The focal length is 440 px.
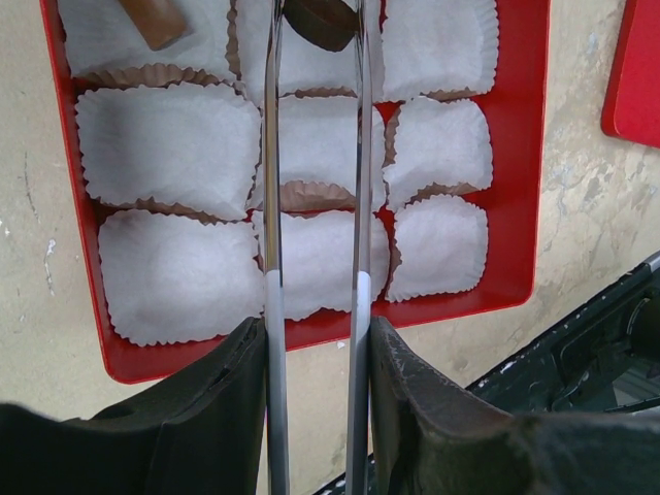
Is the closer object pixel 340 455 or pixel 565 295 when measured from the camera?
pixel 340 455

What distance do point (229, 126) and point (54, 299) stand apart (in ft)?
0.44

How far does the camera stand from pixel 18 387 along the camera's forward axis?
246 mm

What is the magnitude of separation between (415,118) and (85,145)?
0.18 metres

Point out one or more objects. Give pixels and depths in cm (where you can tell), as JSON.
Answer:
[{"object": "paper cup", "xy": [311, 72], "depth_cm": 26.0}, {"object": "red box", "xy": [523, 155], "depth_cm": 27.2}, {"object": "dark chocolate", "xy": [320, 12]}]

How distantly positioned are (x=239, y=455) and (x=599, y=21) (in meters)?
0.39

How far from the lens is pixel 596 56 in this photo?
0.34m

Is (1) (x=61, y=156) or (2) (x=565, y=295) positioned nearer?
(1) (x=61, y=156)

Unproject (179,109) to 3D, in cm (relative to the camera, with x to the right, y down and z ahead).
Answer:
(-7.8, -7.2, 23.4)

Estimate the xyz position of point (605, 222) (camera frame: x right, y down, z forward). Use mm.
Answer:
(241, -22, 377)

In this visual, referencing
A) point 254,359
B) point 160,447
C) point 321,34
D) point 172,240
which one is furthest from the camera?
point 172,240

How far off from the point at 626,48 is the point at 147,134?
0.35m

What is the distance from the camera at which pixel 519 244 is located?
28.4 cm

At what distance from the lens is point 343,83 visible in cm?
26.7

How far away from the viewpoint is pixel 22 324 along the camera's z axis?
24.1cm

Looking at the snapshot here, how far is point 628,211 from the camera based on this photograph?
15.15 inches

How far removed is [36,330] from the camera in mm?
244

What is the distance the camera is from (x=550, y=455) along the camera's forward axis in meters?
0.03
